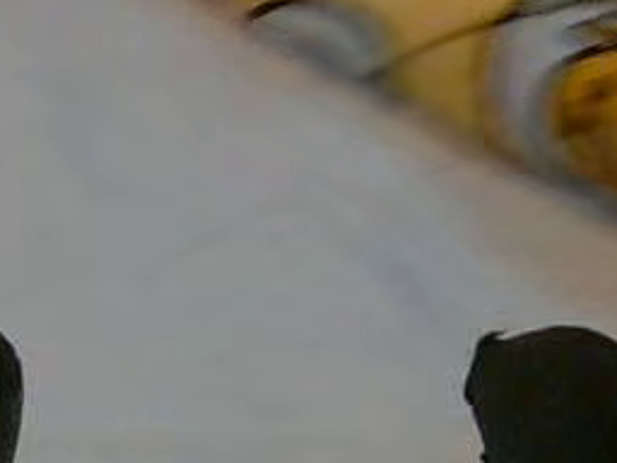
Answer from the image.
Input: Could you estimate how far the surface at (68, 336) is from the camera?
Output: 32.6 centimetres
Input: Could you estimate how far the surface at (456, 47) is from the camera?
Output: 40.5 centimetres
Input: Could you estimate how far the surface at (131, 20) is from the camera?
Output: 49.9 centimetres
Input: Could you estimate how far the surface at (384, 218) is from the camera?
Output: 38.6 centimetres
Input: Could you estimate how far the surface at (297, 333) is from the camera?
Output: 33.5 centimetres
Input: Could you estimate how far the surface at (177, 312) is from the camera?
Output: 33.9 centimetres
